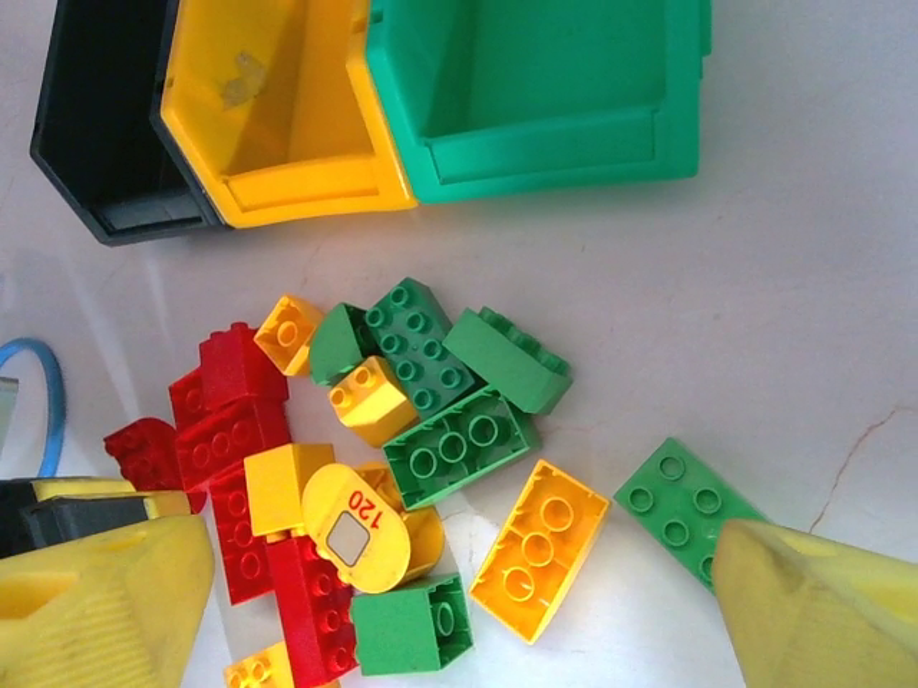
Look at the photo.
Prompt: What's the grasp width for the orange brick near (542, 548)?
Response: 33 millimeters

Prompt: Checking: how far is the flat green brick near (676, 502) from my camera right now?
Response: 202 millimeters

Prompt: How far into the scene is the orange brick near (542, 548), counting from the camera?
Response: 223 millimeters

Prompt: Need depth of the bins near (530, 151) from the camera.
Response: 227 millimeters

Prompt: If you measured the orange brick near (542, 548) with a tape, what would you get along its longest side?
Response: 64 millimeters

